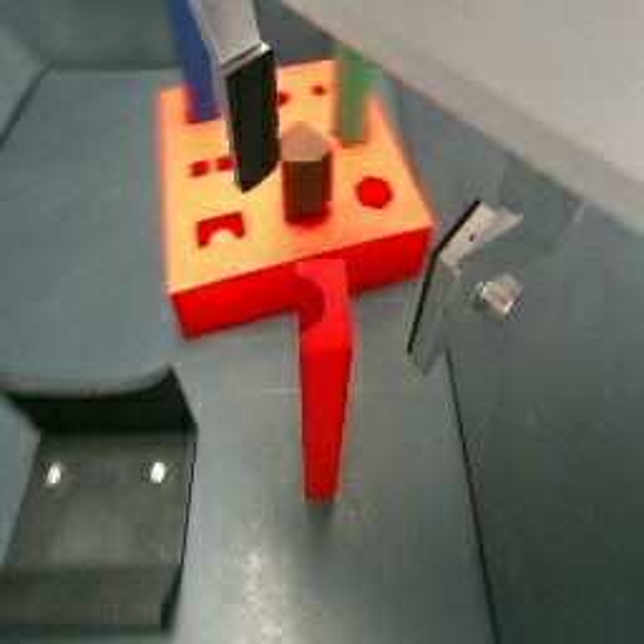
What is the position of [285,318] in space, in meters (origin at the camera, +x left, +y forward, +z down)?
(0.027, 0.359, -0.003)

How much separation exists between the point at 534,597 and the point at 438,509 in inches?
2.72

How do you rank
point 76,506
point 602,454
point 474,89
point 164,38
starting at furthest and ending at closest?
point 164,38 > point 76,506 > point 602,454 > point 474,89

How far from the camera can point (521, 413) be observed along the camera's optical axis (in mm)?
271

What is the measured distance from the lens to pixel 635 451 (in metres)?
0.22

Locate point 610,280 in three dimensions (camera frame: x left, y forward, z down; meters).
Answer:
(-0.192, 0.252, -0.020)

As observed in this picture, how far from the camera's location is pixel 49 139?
47.7 cm

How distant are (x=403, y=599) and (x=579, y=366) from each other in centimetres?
16.2

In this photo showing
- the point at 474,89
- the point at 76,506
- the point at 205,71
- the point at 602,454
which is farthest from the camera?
the point at 205,71

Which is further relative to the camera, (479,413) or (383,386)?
(383,386)

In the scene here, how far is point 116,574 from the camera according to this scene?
0.25 metres

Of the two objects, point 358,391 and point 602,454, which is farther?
point 358,391

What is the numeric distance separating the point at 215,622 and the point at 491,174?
34.9 cm

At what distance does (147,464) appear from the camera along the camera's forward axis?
0.29 meters

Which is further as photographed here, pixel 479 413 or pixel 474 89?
pixel 479 413

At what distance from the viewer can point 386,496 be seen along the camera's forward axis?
287 mm

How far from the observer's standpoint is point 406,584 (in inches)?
10.30

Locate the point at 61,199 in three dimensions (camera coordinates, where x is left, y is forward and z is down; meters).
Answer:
(0.279, 0.429, -0.101)

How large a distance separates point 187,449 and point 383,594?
0.525ft

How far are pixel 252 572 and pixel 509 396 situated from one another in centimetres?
20.3

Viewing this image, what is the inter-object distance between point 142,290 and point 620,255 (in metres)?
0.38

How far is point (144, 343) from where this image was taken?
346mm

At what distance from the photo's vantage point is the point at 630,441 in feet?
0.72
